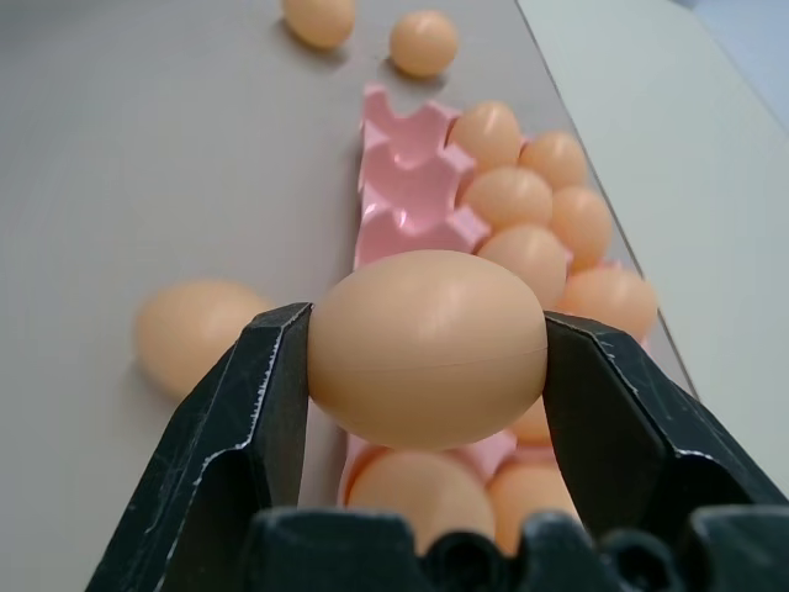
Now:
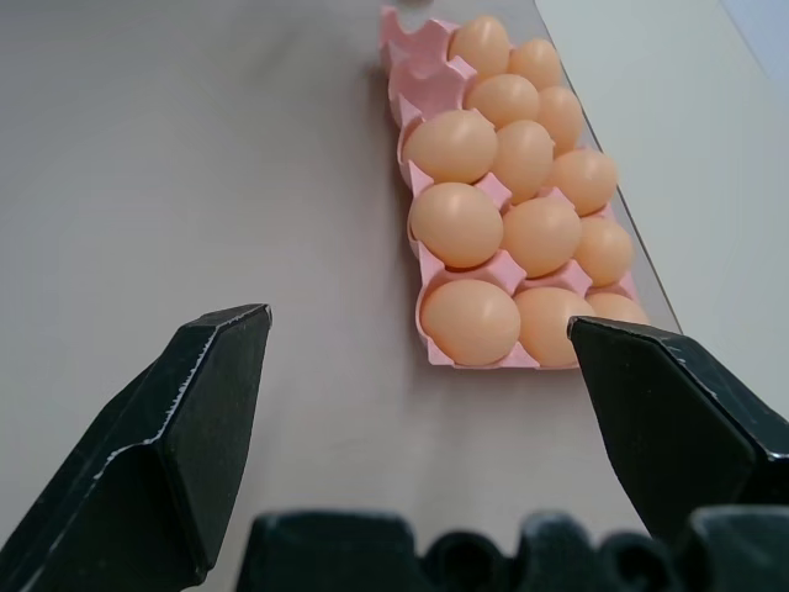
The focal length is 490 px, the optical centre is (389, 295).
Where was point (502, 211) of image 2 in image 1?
hidden
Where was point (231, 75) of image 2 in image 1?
[164, 149]
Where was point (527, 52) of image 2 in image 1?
[543, 146]
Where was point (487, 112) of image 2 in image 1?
[483, 211]
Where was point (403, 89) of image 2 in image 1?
[373, 178]
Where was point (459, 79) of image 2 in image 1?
[452, 171]
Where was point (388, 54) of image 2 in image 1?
[364, 137]
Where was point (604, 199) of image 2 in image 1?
[639, 334]
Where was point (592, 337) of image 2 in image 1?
on the gripper
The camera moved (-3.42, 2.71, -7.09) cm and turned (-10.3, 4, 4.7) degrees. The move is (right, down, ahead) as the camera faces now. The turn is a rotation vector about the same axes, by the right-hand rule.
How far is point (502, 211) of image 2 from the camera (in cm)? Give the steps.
In image 1: hidden, so can't triangulate
Depth ≈ 26.1 cm
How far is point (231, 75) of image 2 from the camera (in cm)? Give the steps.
In image 1: (164, 149)
Lens distortion: small
Corrected for the turn = (164, 149) rotated by (10.3, -4, -4.7) degrees = (86, 62)
Disparity in x = 86 - 231 = -145 px
Pixels from centre = 86 - 389 = -303 px
Depth = (focal length · move right - pixels from centre · move ahead) / disparity = (490 · (-3.42) - (-303) · (-7.09)) / (-145) = (-1675.8 - 2148.27) / (-145) = -3824.07 / (-145) = 26.4 cm
